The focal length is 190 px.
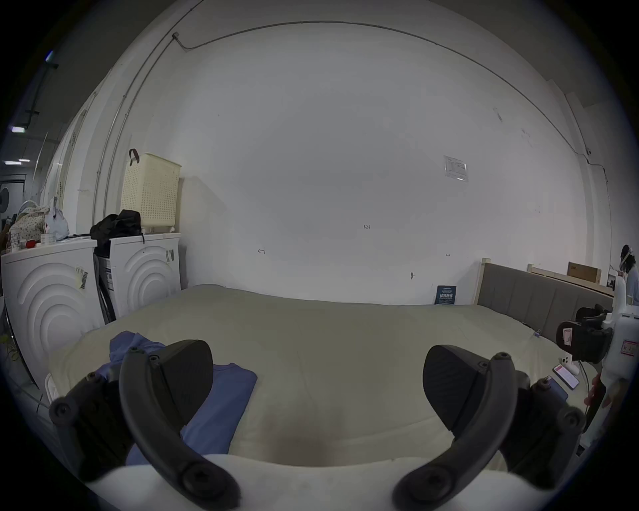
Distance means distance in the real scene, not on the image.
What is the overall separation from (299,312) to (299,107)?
1308 mm

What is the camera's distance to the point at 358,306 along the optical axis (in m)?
1.05

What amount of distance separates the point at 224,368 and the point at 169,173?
1259 mm

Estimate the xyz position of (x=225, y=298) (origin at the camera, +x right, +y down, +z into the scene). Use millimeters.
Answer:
(-534, 239, 961)

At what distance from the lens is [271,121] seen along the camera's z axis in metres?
1.05

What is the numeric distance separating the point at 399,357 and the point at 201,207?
143.5 centimetres

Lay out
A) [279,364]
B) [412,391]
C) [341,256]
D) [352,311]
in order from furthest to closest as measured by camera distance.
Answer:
[341,256] → [352,311] → [279,364] → [412,391]

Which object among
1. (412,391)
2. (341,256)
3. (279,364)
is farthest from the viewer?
(341,256)

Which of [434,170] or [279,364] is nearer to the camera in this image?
[279,364]

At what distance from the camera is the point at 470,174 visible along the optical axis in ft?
3.40

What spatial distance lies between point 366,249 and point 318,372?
2.657 feet

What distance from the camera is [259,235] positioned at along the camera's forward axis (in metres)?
1.14

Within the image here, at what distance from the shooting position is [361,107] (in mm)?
1016

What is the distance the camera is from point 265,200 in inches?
43.94

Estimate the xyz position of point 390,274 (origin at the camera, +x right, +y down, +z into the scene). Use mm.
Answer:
(450, 119, 1143)

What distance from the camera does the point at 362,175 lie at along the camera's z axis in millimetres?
1078

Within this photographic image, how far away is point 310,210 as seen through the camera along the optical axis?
1.11 m

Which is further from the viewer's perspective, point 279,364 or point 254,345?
point 254,345

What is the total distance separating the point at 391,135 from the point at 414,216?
0.57 metres

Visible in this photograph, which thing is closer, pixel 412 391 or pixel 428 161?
pixel 412 391

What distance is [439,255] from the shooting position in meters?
1.12

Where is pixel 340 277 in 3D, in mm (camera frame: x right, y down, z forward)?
(129, 130, 1153)

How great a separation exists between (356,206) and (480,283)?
1083mm
